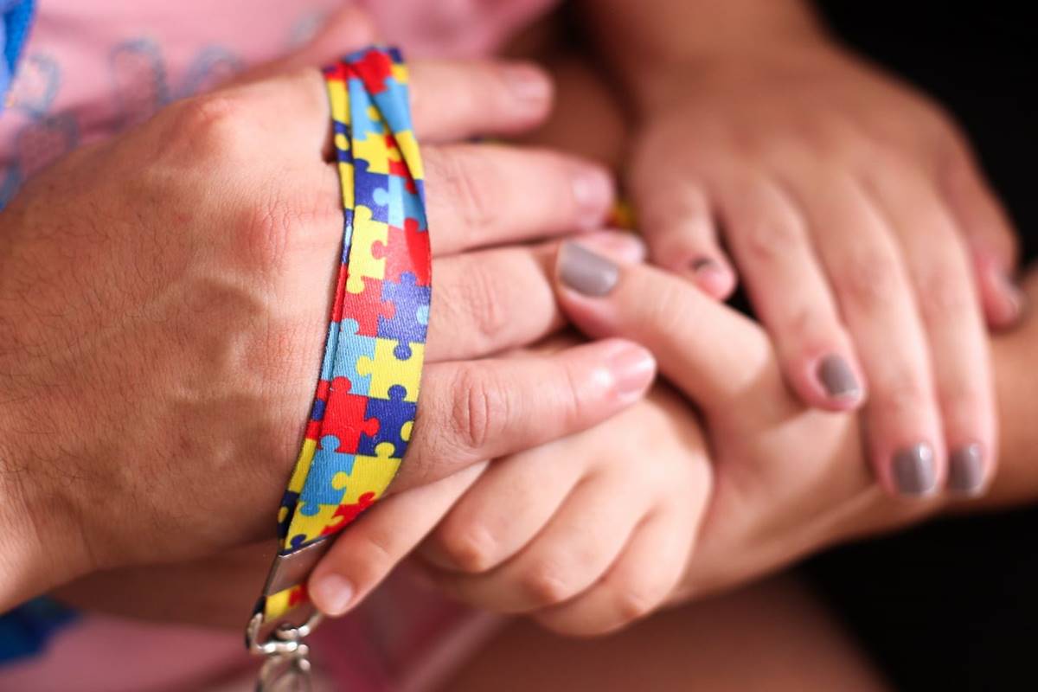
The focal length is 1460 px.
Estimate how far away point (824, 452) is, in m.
0.402
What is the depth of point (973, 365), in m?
0.405
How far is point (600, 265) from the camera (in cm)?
38.1
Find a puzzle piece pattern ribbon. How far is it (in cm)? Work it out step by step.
Position in the image: (364, 313)
Edges: (297, 604), (398, 52)
Size in the image = √((398 − 297)² + (604 − 52)²) = 561 px
Real size ≈ 13.0 cm
Distance from the camera = focal length × real size / size in the image = 1460 × 13.0 / 561 = 33.8 cm
